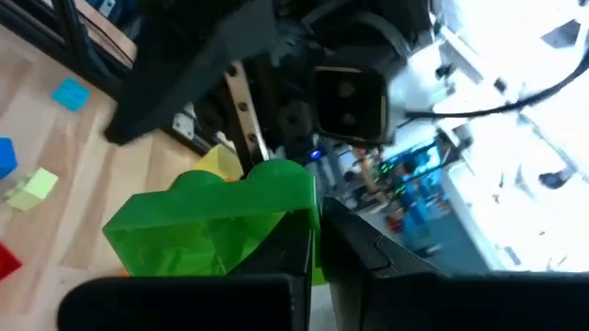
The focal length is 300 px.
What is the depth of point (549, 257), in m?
3.713
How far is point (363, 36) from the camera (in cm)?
19.6
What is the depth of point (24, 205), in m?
0.297
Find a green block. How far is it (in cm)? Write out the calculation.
Position in the image: (216, 225)
Opposite edges: (105, 235), (316, 209)
Span in pixels = √((316 - 105)² + (235 - 209)²) = 213 px
Physical span ≈ 6.6 cm
Distance = focal length · physical span / span in pixels = 300 · 6.6 / 213 = 9.3 cm
